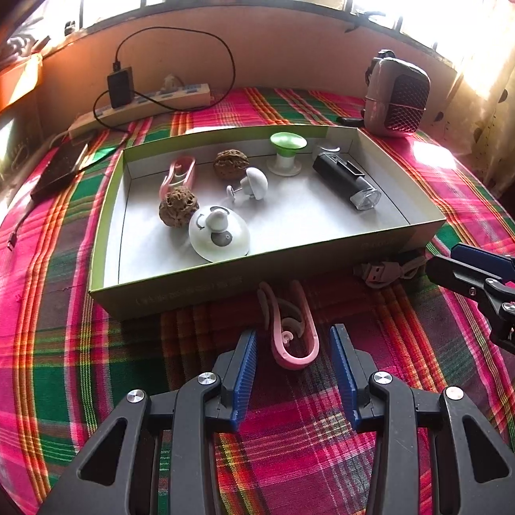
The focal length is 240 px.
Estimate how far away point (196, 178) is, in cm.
19.3
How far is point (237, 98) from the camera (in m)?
0.343
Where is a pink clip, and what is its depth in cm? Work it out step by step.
Pixel: (269, 303)
Opposite edges: (270, 328), (312, 317)
Size in pixels = sqrt((312 - 270)^2 + (328 - 317)^2) = 43 px
True size: about 2.2 cm
Depth = focal length * true size / size in pixels = 240 * 2.2 / 43 = 12.3 cm
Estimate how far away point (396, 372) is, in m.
0.128
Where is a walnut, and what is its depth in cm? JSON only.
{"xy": [179, 204], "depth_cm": 14.2}
